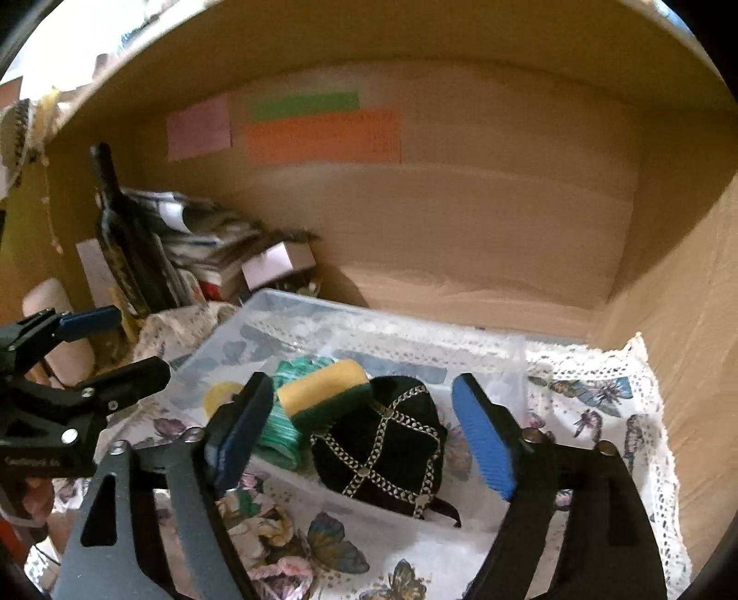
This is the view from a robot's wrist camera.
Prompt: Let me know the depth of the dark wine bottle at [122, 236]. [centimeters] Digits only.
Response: 23.6

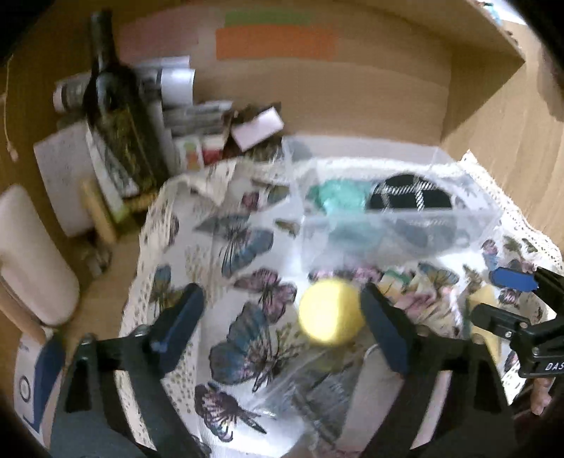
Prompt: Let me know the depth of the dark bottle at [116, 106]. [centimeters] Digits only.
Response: 13.5

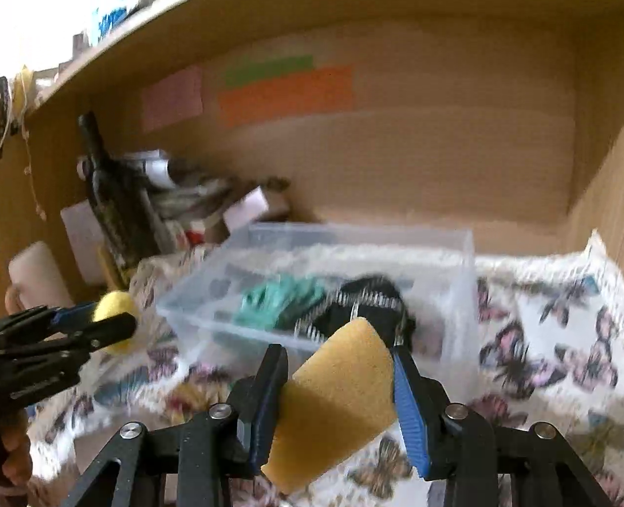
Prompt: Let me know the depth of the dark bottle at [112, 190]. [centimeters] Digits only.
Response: 33.6

